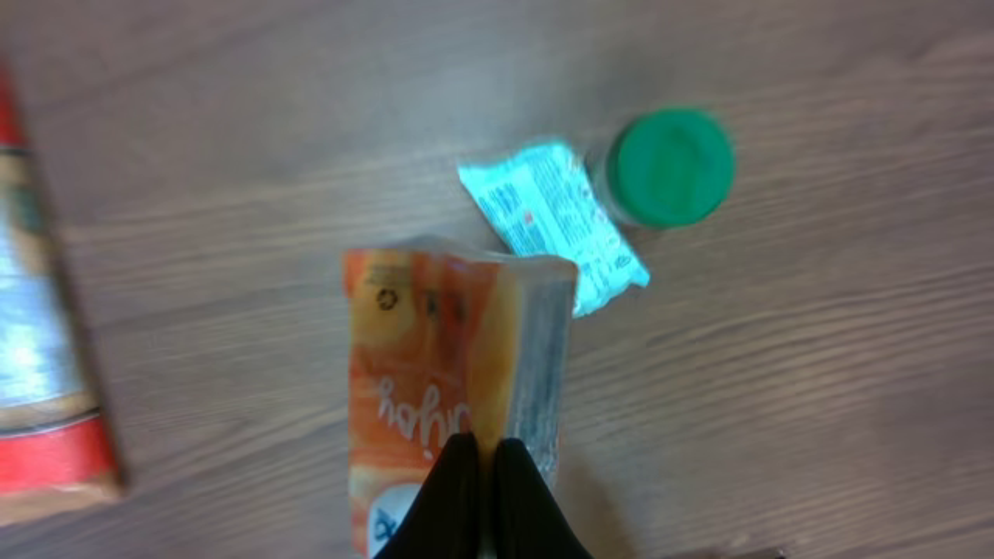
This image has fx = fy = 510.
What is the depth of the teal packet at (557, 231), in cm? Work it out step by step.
True size ≈ 11.7 cm
Endpoints: (513, 157), (601, 304)
Apparent size = sqrt((601 - 513)^2 + (304 - 157)^2) = 171 px
Depth = focal length * true size / apparent size = 510 * 11.7 / 171 = 34.9 cm
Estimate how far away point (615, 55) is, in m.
0.342
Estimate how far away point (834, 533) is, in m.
0.394
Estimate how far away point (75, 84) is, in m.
0.328
